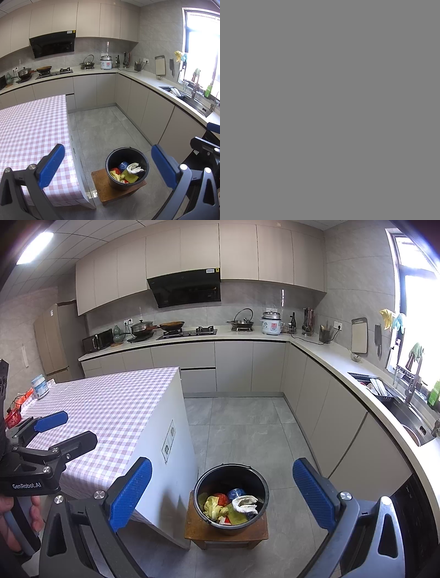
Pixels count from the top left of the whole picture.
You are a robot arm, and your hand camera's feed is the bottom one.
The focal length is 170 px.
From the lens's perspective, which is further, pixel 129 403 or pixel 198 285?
pixel 198 285

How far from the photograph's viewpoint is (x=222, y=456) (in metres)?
1.418

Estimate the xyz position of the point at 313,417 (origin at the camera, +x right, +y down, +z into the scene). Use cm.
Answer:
(79.4, 6.5, 129.8)

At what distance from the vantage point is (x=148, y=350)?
5.858 ft

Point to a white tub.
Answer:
(40, 387)

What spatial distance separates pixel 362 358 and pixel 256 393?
1365 mm

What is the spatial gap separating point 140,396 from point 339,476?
4.063 feet

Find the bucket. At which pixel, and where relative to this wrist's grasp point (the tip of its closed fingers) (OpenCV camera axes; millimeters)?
(201, 484), offset (-67, 208, 383)

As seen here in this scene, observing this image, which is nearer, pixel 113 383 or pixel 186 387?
pixel 113 383

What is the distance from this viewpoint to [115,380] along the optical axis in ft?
2.466

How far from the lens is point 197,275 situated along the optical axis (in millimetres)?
1468

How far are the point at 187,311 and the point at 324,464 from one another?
2359 mm

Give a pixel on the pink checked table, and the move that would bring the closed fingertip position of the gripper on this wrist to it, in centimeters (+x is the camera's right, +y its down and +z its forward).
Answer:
[110,407], offset (-42.1, -4.5, 41.0)

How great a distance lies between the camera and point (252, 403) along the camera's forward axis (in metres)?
2.060

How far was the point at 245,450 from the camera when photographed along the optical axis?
57.45 inches

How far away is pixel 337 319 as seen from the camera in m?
1.386

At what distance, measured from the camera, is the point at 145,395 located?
1.949 ft

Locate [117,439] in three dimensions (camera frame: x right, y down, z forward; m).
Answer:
(-0.294, 0.082, 0.406)

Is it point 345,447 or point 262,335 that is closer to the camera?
point 345,447

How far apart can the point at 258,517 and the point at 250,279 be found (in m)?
2.077
